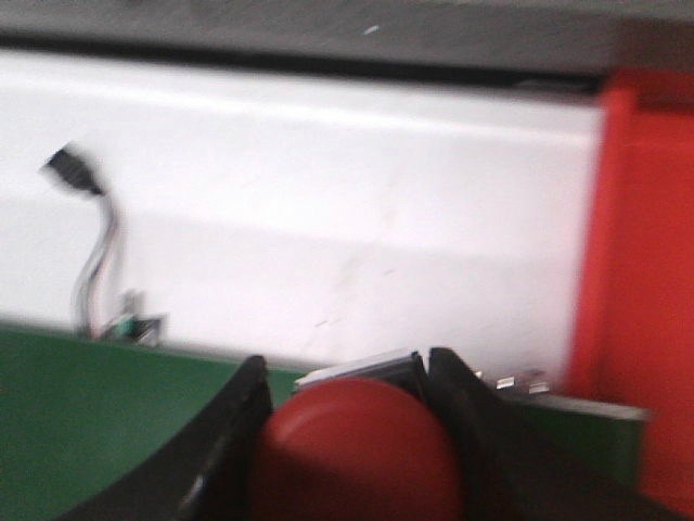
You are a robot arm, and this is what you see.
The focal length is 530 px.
Query: distance from camera to the red tray?
Result: It's 0.274 m away.
Query: distance from camera to the small black connector?
Result: It's 0.339 m away.
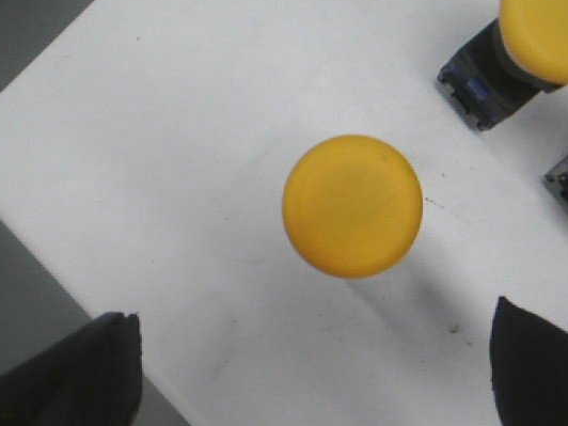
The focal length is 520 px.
Query: distance from camera to the yellow button at (352,195)?
Result: It's 0.140 m away.
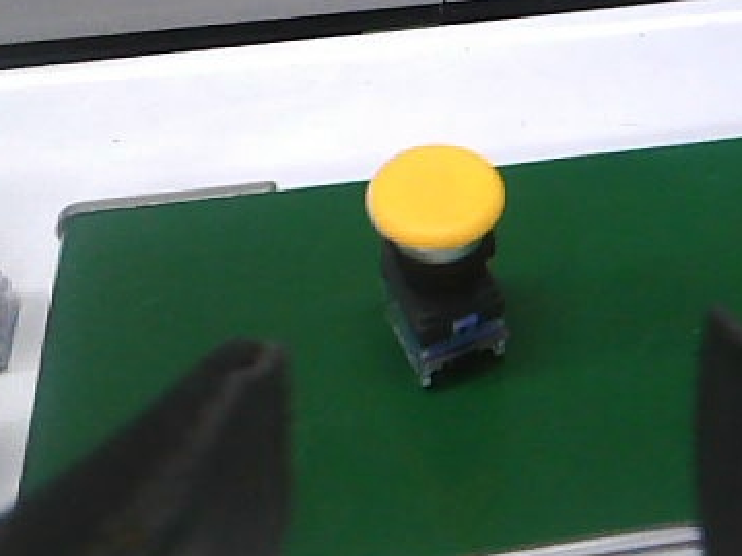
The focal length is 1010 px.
Query: distance from camera to the yellow button?
Result: It's 0.277 m away.
